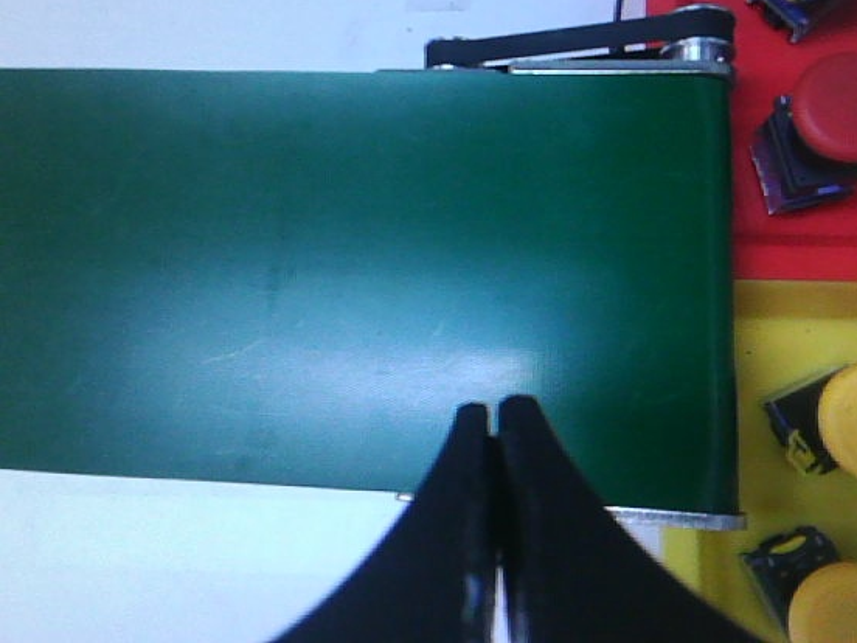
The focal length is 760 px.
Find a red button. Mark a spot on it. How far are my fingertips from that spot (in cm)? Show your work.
Where the fingertips would meet: pixel (509, 462), depth: about 11.7 cm
Red button: pixel (853, 106), depth: about 25.5 cm
Ahead = object depth - fingertip depth = 25.5 - 11.7 = 13.8 cm
Right of the fingertips: about 11.7 cm
Down from the fingertips: about -8.0 cm
Distance = sqrt(ahead^2 + right^2 + down^2) = sqrt(13.8^2 + 11.7^2 + (-8.0)^2) = 19.8 cm
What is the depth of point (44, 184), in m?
0.286
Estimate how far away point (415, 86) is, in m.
0.280
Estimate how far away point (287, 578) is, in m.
0.321
